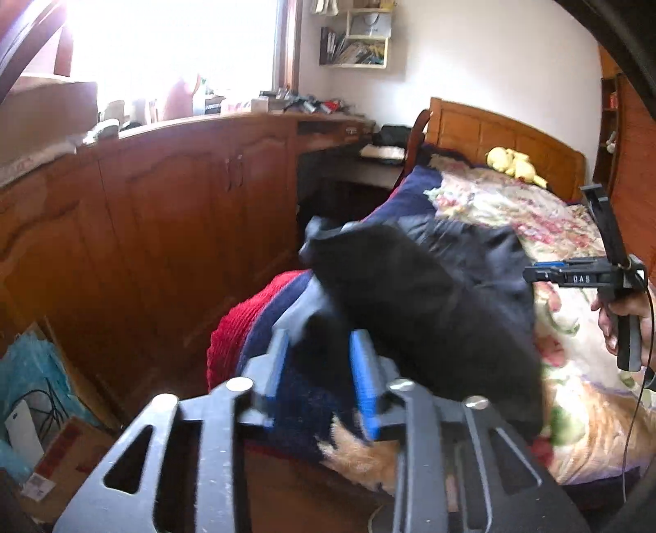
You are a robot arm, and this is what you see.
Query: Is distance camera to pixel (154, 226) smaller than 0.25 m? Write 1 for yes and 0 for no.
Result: 0
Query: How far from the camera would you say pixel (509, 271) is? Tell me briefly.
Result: Measured from the camera, pixel (509, 271) is 0.259 m away.
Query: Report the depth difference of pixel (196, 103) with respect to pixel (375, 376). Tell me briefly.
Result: Behind pixel (375, 376), at a greater camera distance, sits pixel (196, 103), by 0.622 m.
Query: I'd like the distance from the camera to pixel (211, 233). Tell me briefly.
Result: The camera is separated from pixel (211, 233) by 0.695 m.
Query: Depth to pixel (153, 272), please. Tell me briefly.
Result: The z-distance from the camera to pixel (153, 272) is 0.546 m.
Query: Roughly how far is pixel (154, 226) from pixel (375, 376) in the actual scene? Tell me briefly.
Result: From pixel (154, 226) to pixel (375, 376) it is 0.623 m.
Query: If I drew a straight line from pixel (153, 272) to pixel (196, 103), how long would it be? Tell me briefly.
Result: The segment joining pixel (153, 272) and pixel (196, 103) has a length of 0.664 m.
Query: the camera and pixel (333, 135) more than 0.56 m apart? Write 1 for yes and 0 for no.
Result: 1
